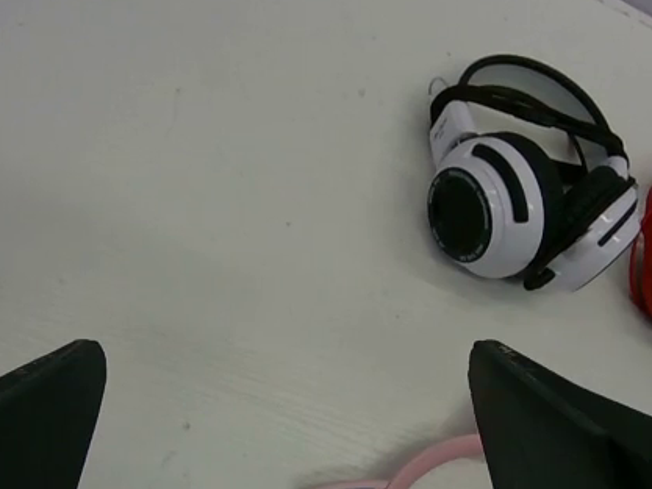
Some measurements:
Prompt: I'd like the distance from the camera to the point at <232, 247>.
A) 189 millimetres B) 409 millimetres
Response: B

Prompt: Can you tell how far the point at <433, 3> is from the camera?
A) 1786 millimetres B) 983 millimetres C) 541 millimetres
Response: C

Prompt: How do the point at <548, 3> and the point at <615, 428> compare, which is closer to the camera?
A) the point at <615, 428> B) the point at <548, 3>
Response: A

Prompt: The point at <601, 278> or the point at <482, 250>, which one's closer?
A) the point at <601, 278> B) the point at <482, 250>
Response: B

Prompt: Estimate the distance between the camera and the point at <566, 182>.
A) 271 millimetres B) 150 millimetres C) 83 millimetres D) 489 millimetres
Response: D

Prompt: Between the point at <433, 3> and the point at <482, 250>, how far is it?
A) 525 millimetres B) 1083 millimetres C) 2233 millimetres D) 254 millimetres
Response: D

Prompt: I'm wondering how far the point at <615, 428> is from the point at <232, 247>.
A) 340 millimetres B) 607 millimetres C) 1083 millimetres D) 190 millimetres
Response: A

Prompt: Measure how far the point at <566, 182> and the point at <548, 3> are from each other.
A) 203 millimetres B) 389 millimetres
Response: A

